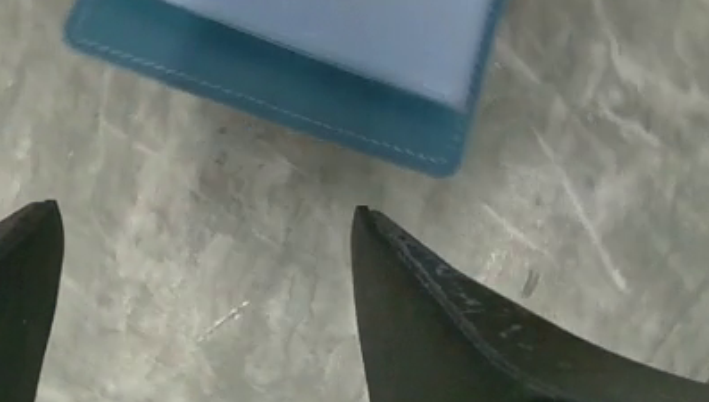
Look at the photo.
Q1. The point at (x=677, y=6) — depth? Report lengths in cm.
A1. 21.8 centimeters

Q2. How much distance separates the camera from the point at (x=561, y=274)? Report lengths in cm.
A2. 23.4 centimeters

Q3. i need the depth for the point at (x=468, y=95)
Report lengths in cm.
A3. 18.8 centimeters

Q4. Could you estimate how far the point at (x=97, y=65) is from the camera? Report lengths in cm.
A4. 22.0 centimeters

